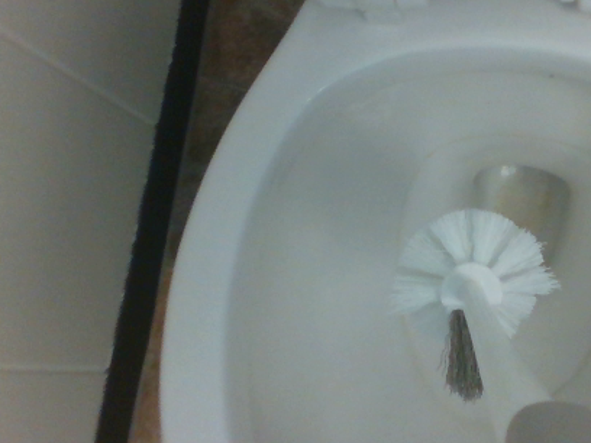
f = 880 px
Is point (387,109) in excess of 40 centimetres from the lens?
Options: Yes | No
Yes
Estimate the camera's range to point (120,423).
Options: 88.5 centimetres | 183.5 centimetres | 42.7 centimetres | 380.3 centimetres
88.5 centimetres
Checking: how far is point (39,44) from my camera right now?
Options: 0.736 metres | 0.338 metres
0.736 metres
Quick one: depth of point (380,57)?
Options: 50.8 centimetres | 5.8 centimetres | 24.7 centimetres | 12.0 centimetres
50.8 centimetres
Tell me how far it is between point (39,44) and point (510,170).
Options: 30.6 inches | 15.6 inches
15.6 inches
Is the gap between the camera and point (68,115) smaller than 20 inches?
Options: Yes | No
No
